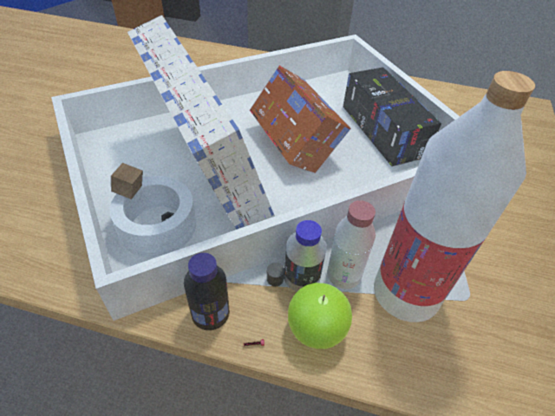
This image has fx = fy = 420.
What distance separates the bottle at column 454, row 200 from the camera?
Answer:
36.9cm
Pick the nearer of the box at column 298, row 120 and the surface at column 125, row 75.
Answer:
The box at column 298, row 120
I need to know: is the surface at column 348, row 52 nearer the camera than the surface at column 233, row 254 is? (yes/no)
Answer:
No
Quick one: the surface at column 168, row 41 or the surface at column 439, row 52, which is farther out from the camera?
Answer:
The surface at column 439, row 52
How far back from the lens is the surface at column 109, row 140?
Answer:
73.4cm
Depth estimate for the surface at column 19, row 65, please.
Answer:
89.4cm
